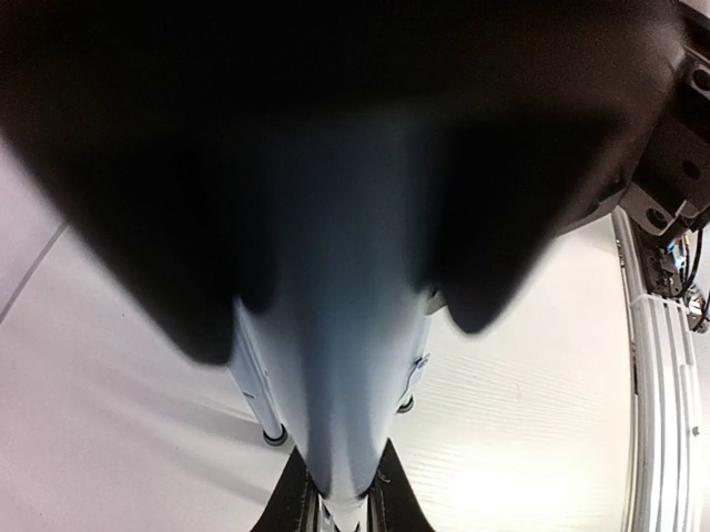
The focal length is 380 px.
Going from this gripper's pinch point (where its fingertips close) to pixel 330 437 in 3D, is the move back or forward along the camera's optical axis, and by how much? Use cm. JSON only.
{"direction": "back", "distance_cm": 3.3}

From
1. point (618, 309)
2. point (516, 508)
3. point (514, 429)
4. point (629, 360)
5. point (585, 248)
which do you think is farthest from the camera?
point (585, 248)

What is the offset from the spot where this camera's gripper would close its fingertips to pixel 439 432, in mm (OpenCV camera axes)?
(82, 96, 200)

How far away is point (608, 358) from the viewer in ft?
1.100

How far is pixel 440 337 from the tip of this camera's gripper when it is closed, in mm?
268

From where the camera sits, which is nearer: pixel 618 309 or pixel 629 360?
pixel 629 360

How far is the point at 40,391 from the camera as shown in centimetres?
27.7

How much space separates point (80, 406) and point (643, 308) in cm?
63.6

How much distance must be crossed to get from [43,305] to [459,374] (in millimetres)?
451

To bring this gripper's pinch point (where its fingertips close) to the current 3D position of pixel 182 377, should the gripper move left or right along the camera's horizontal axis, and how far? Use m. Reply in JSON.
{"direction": "left", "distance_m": 0.146}

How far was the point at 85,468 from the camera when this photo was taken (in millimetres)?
246

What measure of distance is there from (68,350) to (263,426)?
0.224m

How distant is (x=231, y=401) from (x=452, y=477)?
0.653 feet

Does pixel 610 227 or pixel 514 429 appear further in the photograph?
pixel 610 227

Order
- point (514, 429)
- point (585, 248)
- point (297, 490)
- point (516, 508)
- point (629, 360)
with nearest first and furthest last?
point (297, 490) < point (516, 508) < point (514, 429) < point (629, 360) < point (585, 248)

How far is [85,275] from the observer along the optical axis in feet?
1.172

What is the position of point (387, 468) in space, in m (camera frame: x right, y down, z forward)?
(0.009, 0.046, 0.074)

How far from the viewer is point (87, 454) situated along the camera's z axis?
0.830 ft

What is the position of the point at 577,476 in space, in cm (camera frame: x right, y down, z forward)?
(21.9, 20.4, 26.6)

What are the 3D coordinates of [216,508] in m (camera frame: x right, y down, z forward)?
(-0.103, 0.201, 0.246)

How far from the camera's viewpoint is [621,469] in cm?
26.6

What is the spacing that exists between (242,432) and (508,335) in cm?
26.7

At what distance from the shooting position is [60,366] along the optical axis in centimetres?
29.6

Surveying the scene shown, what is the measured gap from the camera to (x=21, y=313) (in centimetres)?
32.1

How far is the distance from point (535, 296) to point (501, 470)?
190 millimetres

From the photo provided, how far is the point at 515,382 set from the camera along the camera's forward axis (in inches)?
12.60
